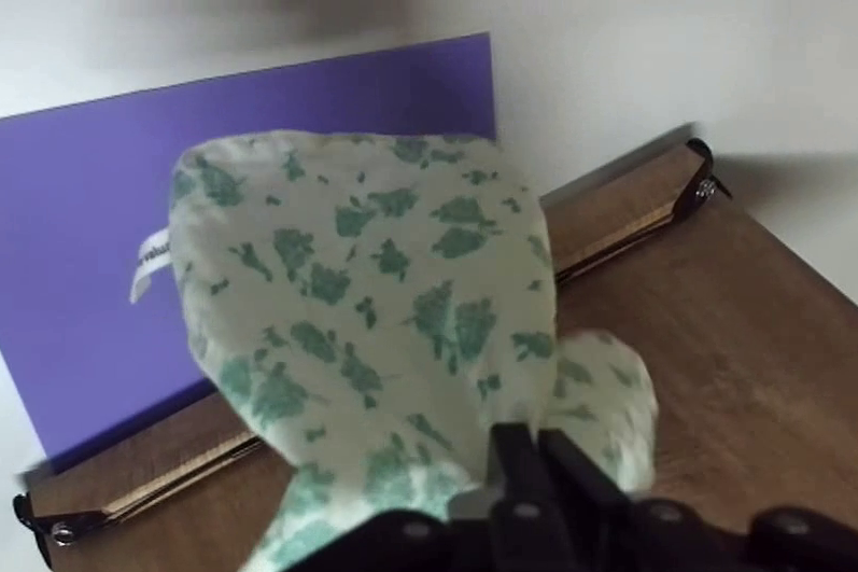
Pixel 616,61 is 0.00 metres above the table.
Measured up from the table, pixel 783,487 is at 0.18 metres.
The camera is 0.37 metres above the table.
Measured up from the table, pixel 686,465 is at 0.15 metres.
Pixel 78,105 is 0.00 metres above the table.
